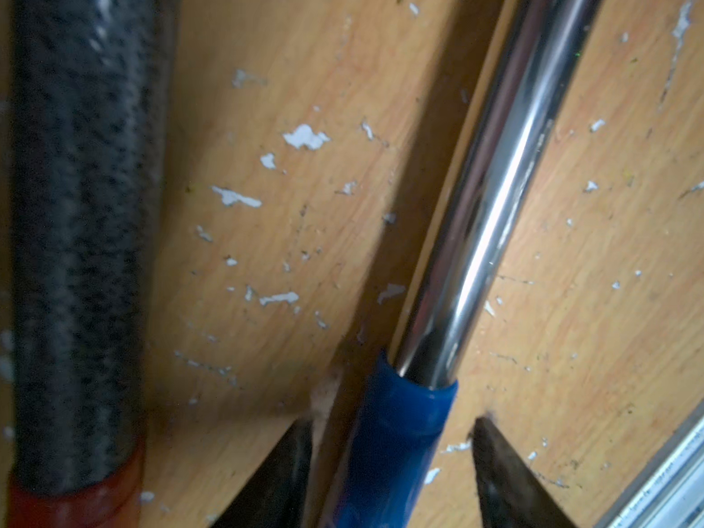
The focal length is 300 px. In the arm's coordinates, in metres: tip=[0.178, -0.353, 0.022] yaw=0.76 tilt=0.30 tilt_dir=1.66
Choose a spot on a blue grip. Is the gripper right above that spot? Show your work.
Blue grip: pixel (401, 432)
Spot straight below the gripper: (375, 401)
Error right in the image: about 0.003 m
Error up in the image: about 0.009 m (measured parallel to the ground, though from here the point appears below the landing spot)
Image right, in the arm's axes = (cos(yaw), sin(yaw)) = (cos(0.76), sin(0.76)) = (0.725, 0.689)
Image up, in the arm's axes = (-sin(yaw), cos(yaw)) = (-0.689, 0.725)
Move = error right * image right + error up * image up = 0.003 * (0.725, 0.689) + 0.009 * (-0.689, 0.725) = (-0.004, 0.009) m
New position = tip + move = (0.178, -0.353) + (-0.004, 0.009) = (0.174, -0.344) m
Length of the move = sqrt((-0.004)^2 + 0.009^2) = 0.010 m
Lined up (within 0.02 m)? 0.010 < 0.02, so yes
